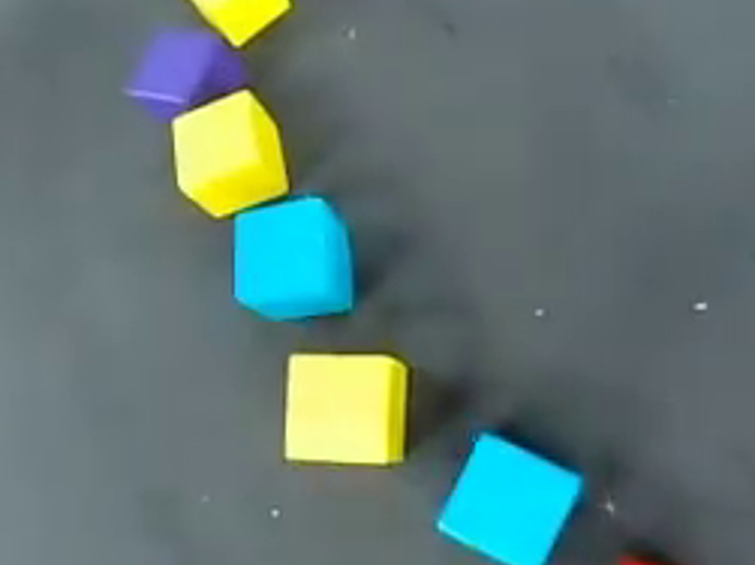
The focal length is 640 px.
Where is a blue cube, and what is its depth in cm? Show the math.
Pixel: (512, 500)
Endpoints: (459, 478), (561, 529)
Apparent span = sqrt((561 - 459)**2 + (529 - 478)**2) = 114 px
Actual span ~ 3.1 cm
Distance = focal length * actual span / apparent span = 640 * 3.1 / 114 = 17.4 cm
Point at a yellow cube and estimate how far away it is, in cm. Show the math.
Pixel: (344, 395)
Endpoints: (285, 406), (403, 411)
Apparent span = sqrt((403 - 285)**2 + (411 - 406)**2) = 118 px
Actual span ~ 3.3 cm
Distance = focal length * actual span / apparent span = 640 * 3.3 / 118 = 17.9 cm
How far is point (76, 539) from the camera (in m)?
0.22
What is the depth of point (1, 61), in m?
0.26
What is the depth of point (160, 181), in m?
0.23
